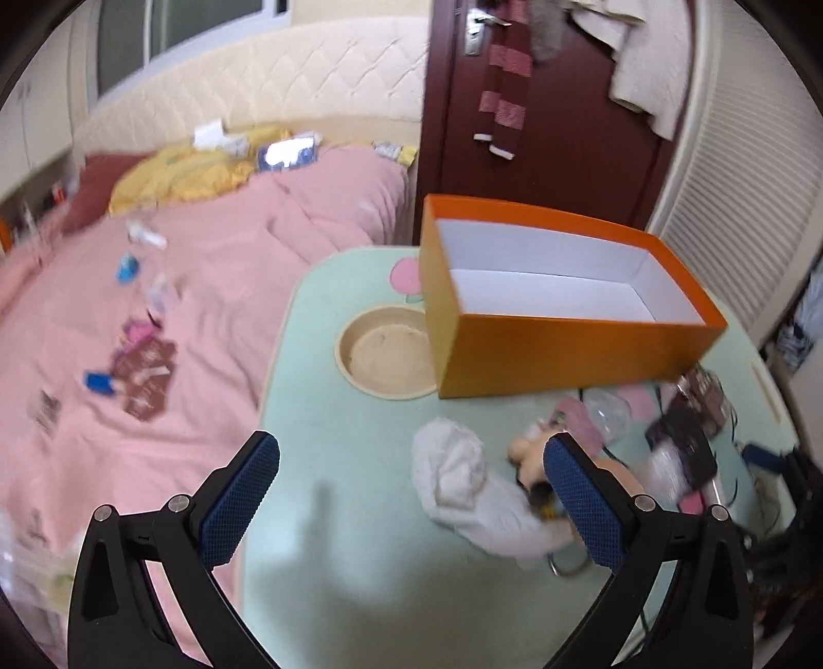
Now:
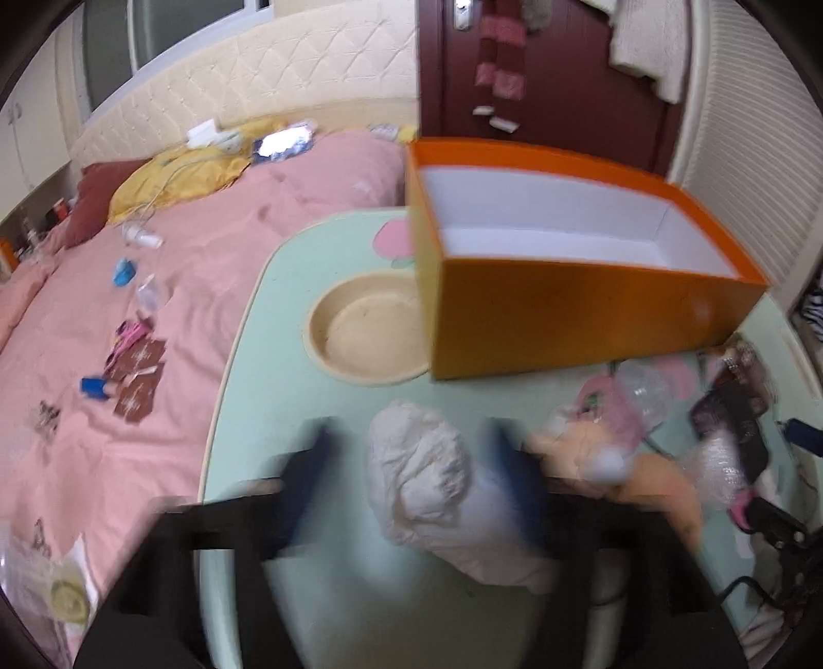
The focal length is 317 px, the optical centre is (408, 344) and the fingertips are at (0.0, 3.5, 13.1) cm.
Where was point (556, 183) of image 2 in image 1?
[550, 236]
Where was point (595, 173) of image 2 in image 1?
[584, 227]
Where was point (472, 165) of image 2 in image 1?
[481, 217]
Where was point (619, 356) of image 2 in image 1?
[590, 384]
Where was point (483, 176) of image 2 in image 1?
[489, 227]
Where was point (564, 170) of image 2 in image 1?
[557, 225]
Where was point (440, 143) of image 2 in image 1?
[454, 199]
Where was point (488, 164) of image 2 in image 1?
[494, 216]
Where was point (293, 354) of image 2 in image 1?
[327, 371]
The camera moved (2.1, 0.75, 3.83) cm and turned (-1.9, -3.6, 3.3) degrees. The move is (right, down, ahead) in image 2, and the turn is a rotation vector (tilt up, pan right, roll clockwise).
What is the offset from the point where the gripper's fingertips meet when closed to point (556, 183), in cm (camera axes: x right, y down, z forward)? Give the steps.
In image 1: (550, 236)
Lens distortion: too large to triangulate
Depth by eye ≈ 18.8 cm
Right of the camera ≈ 10.6 cm
Down from the camera ≈ -11.6 cm
From the fingertips = (right, down, depth) − fingertips = (10.6, -11.6, 18.8) − (0.0, 3.5, 13.1) = (10.6, -15.1, 5.7) cm
Between the fingers? no
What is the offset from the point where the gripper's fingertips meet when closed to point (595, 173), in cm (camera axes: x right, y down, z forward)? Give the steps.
In image 1: (584, 227)
Lens distortion: too large to triangulate
Depth by eye ≈ 18.0 cm
Right of the camera ≈ 13.9 cm
Down from the camera ≈ -12.8 cm
From the fingertips = (right, down, depth) − fingertips = (13.9, -12.8, 18.0) − (0.0, 3.5, 13.1) = (13.9, -16.3, 4.9) cm
Between the fingers? no
